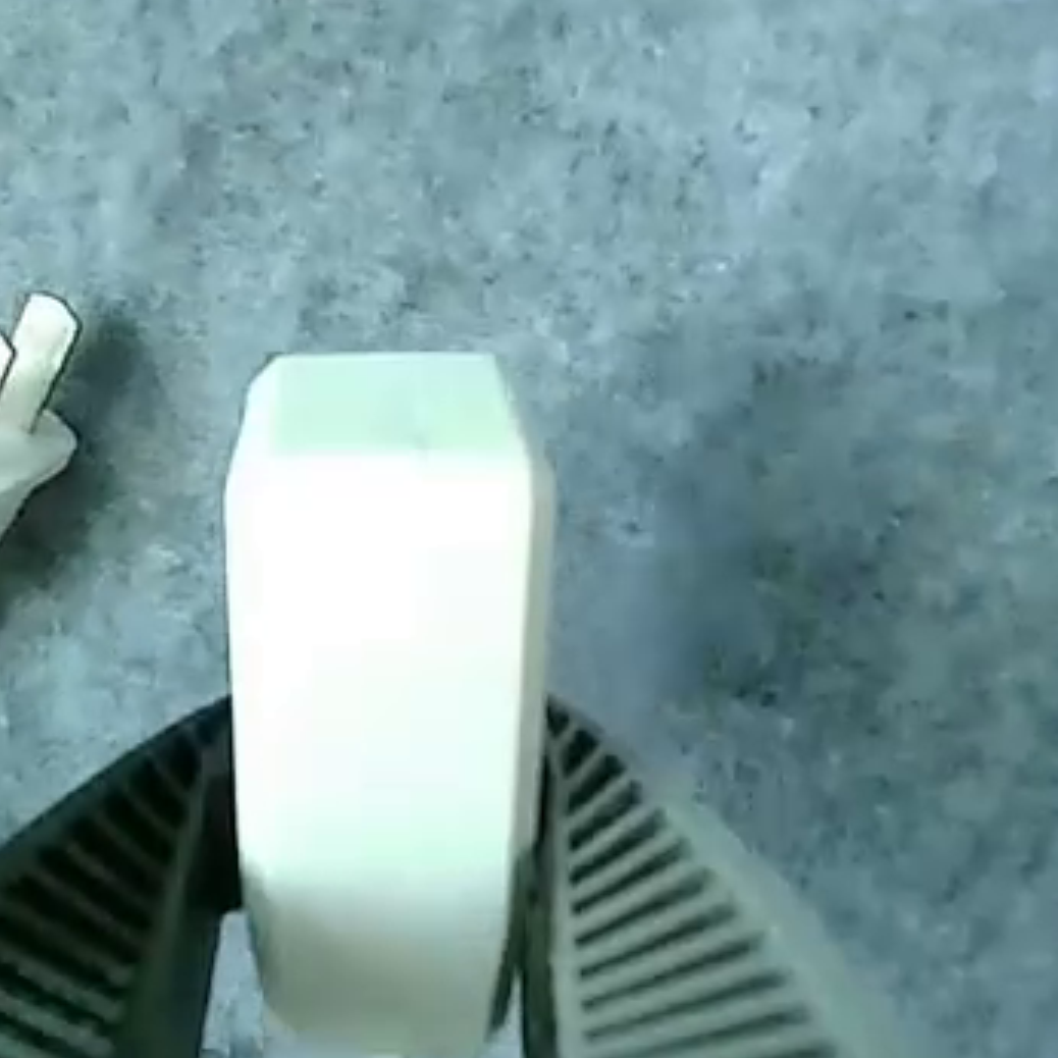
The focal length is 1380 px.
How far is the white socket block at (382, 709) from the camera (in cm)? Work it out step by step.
True size: about 2.3 cm
Edges: (233, 709), (542, 709)
Size in pixels = 542 - 233 = 309 px
Depth = focal length * true size / size in pixels = 1380 * 2.3 / 309 = 10.3 cm
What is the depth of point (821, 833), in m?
0.159
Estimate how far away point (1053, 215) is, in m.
0.133
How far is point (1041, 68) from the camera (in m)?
0.129
